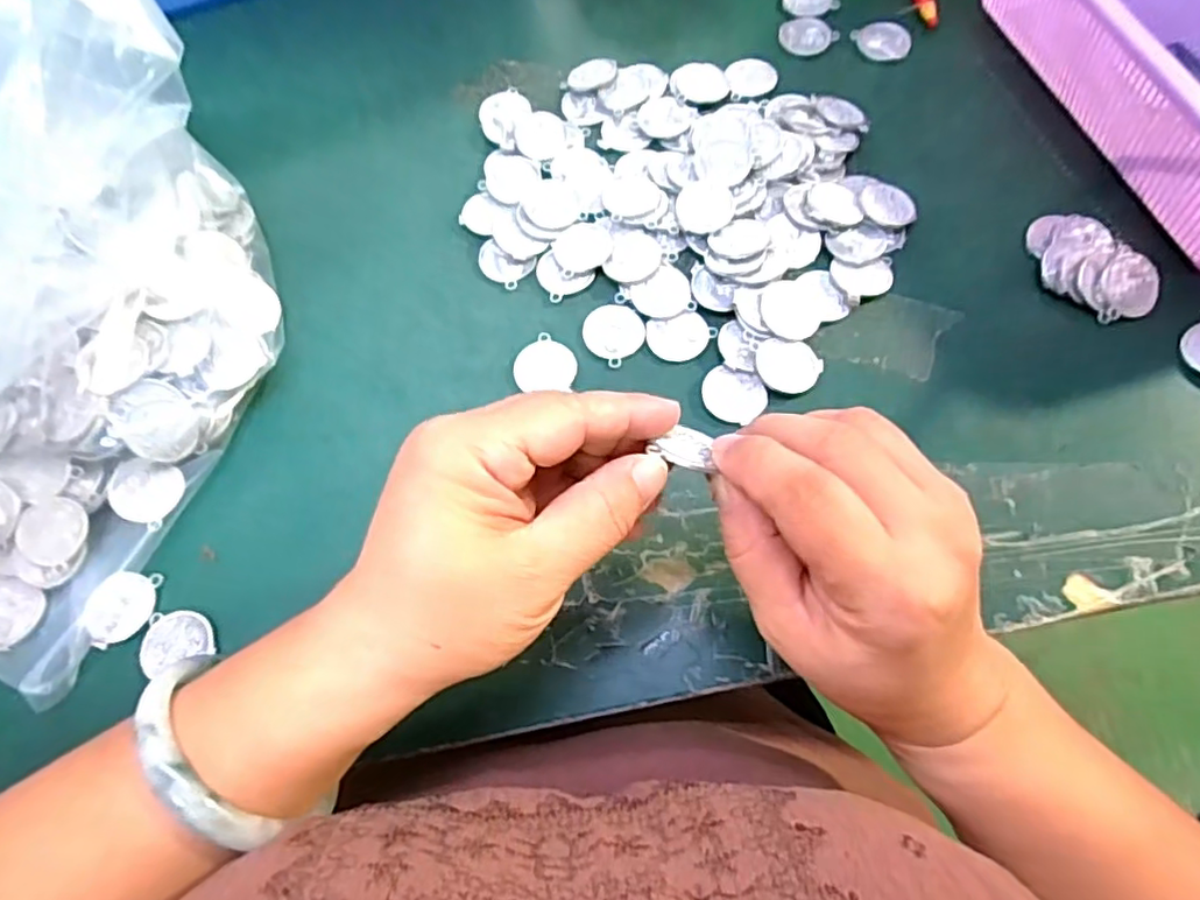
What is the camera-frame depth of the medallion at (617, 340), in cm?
34.1
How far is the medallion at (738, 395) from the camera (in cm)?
32.4
